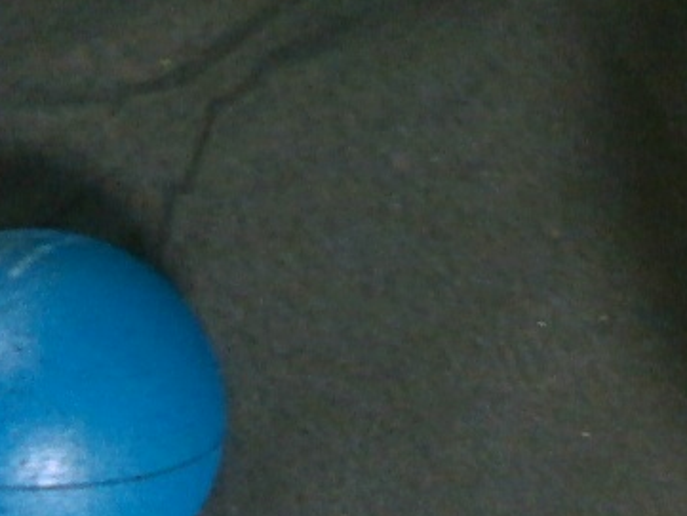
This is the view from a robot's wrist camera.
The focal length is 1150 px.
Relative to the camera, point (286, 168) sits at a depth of 22.3 centimetres.
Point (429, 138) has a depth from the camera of 22.1 centimetres.
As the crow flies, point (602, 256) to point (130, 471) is 9.8 centimetres.
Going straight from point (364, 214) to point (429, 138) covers 1.9 centimetres.
